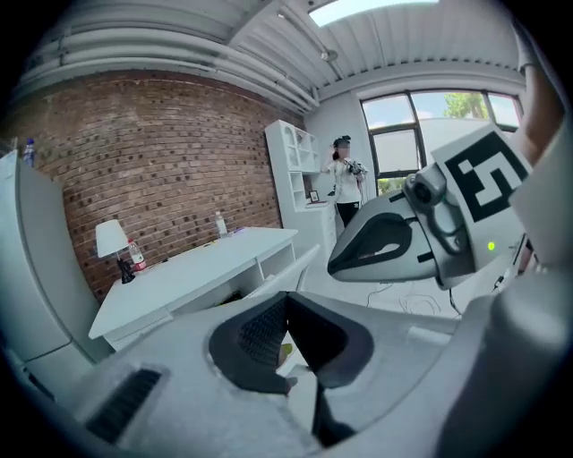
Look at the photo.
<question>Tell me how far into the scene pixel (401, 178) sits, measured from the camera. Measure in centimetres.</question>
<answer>204.2</answer>
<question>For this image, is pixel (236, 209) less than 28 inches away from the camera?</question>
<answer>no</answer>
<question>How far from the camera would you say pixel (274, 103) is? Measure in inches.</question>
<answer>69.6</answer>
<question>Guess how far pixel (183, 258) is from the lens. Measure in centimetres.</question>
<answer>77.8</answer>
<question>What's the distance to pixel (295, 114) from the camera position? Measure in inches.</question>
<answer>86.1</answer>
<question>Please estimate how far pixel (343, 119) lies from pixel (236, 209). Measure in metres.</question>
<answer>2.514</answer>
